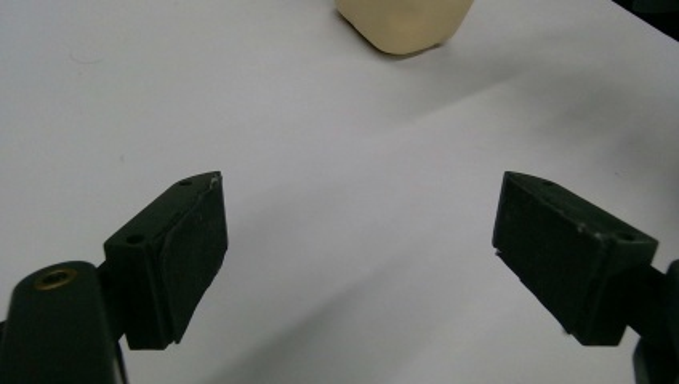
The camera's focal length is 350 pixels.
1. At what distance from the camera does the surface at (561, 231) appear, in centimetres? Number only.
7.9
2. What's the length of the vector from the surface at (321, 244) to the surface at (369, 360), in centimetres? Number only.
5.4
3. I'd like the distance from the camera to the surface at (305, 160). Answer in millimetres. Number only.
188
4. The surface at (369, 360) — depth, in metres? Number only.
0.141
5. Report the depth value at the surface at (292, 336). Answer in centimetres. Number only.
13.9
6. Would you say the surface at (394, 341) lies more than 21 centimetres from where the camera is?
No.
